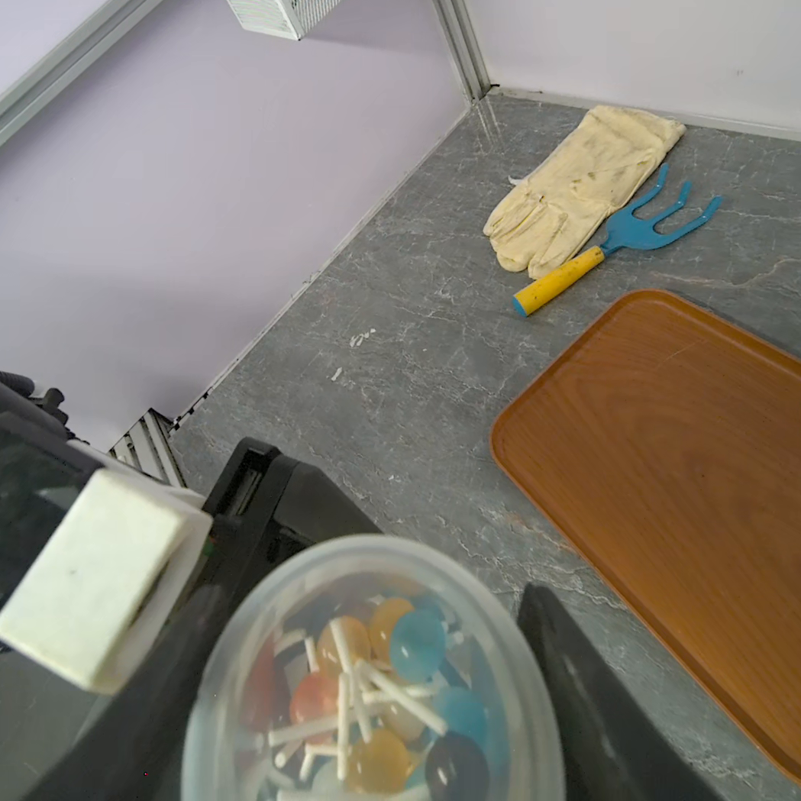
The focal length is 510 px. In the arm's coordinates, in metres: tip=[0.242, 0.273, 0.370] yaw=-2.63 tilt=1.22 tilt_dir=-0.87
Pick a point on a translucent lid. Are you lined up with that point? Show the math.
Translucent lid: at (374, 688)
Spot straight below the gripper: (618, 758)
Offset right in the picture: about 0.004 m
Offset up in the picture: about -0.011 m, ignoring height (the point only appears above the landing spot because of the viewpoint)
Picture right, in the arm's axes = (cos(yaw), sin(yaw)) = (cos(-2.63), sin(-2.63)) = (-0.872, -0.490)
Picture up, in the arm's axes = (-sin(yaw), cos(yaw)) = (0.490, -0.872)
Move = offset right * picture right + offset up * picture up = 0.004 * (-0.872, -0.490) + (-0.011) * (0.490, -0.872) = (-0.009, 0.008) m
Goal = tip + move = (0.242, 0.273) + (-0.009, 0.008) = (0.233, 0.281) m
Length of the move = sqrt((-0.009)^2 + 0.008^2) = 0.012 m
Lined up (within 0.02 m)? 0.012 < 0.02, so yes
